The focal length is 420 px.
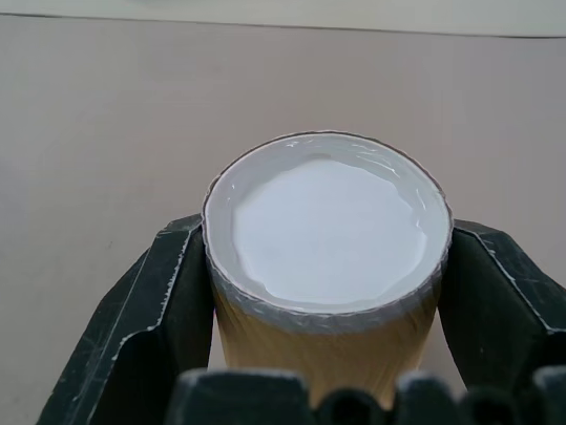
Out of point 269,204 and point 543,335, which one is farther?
point 269,204

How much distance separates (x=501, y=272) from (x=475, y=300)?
11 millimetres

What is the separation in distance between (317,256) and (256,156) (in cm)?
3.2

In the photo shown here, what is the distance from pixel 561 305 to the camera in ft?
0.199

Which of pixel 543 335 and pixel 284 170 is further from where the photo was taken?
pixel 284 170

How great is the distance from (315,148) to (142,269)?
0.169 feet

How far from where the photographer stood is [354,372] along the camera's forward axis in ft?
0.255

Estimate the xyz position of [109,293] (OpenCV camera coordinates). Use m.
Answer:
(-0.027, 0.013, 0.066)

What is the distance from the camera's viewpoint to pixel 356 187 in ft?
0.313

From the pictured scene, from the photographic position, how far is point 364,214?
0.089m

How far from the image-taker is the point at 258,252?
8.3cm

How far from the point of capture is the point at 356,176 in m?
0.097

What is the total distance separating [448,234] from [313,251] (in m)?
0.027

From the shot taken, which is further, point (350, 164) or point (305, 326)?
point (350, 164)

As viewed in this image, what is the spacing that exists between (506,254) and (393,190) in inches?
1.13

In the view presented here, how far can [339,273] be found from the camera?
0.078 metres

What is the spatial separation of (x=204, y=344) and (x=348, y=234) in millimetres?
36

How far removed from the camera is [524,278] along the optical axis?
66 millimetres

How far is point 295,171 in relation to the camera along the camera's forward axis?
99mm

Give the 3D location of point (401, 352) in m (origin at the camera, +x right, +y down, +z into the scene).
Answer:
(0.023, 0.027, 0.080)

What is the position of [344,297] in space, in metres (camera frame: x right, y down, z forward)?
(0.011, 0.015, 0.074)
